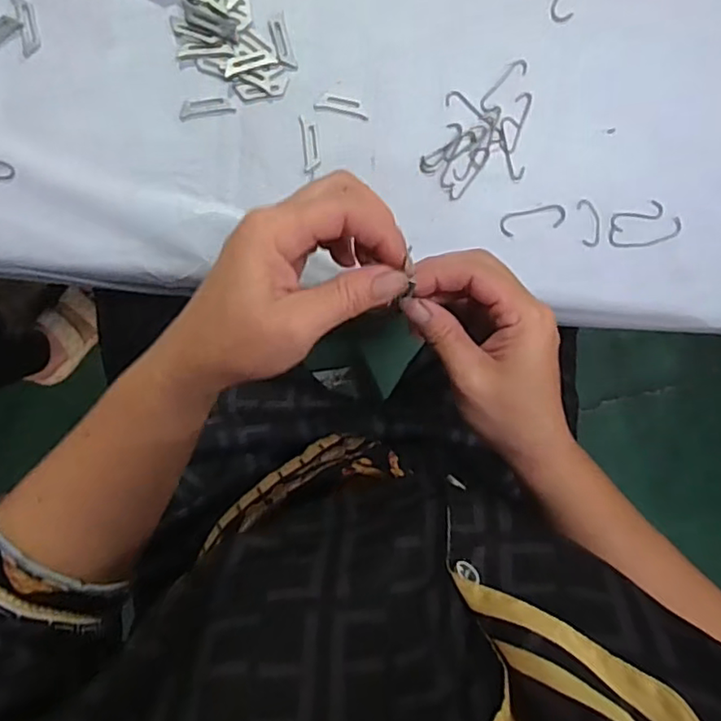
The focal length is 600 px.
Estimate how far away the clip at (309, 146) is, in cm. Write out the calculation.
Opposite edges: (304, 117), (311, 178)
True size: about 4.1 cm
Size in pixels = sqrt((311 - 304)^2 + (178 - 117)^2) = 61 px
Distance from the camera = focal length * true size / size in pixels = 600 * 4.1 / 61 = 40.3 cm
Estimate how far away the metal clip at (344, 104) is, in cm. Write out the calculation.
Opposite edges: (313, 104), (368, 116)
True size: about 3.7 cm
Size in pixels = sqrt((368 - 313)^2 + (116 - 104)^2) = 56 px
Distance from the camera = focal length * true size / size in pixels = 600 * 3.7 / 56 = 39.6 cm
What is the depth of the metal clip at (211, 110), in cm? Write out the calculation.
Opposite edges: (179, 116), (236, 107)
True size: about 3.8 cm
Size in pixels = sqrt((236 - 179)^2 + (116 - 107)^2) = 58 px
Distance from the camera = focal length * true size / size in pixels = 600 * 3.8 / 58 = 39.3 cm
